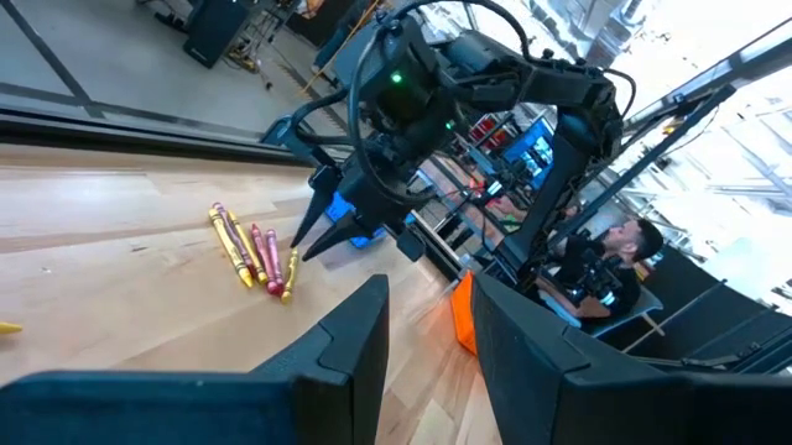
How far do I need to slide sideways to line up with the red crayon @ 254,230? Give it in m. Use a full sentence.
Measured sideways from the fingers, the position of the red crayon @ 254,230 is 0.159 m left.
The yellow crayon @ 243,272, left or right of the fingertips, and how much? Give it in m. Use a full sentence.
The lateral offset of the yellow crayon @ 243,272 from the gripper fingertips is 0.148 m left.
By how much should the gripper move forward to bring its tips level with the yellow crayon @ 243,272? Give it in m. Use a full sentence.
For the fingertips to be even with the yellow crayon @ 243,272, the arm must advance 0.219 m.
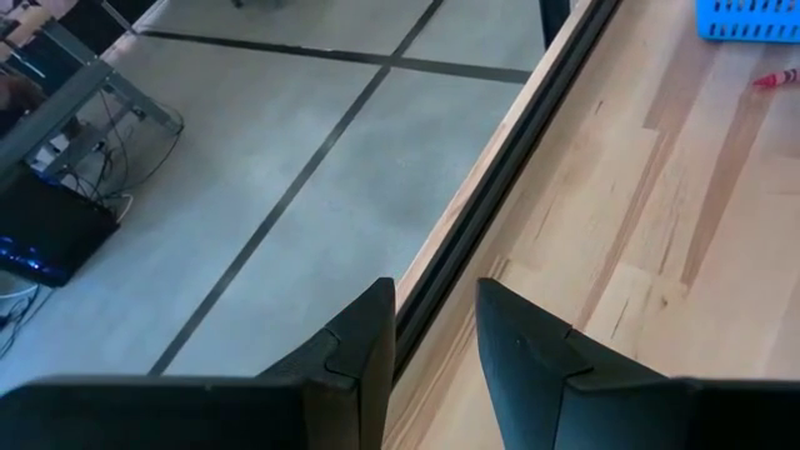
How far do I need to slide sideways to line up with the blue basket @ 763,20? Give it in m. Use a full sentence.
Measured sideways from the fingers, the position of the blue basket @ 763,20 is 0.252 m right.
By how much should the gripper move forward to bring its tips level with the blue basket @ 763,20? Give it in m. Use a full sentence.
For the fingertips to be even with the blue basket @ 763,20, the arm must advance 0.232 m.
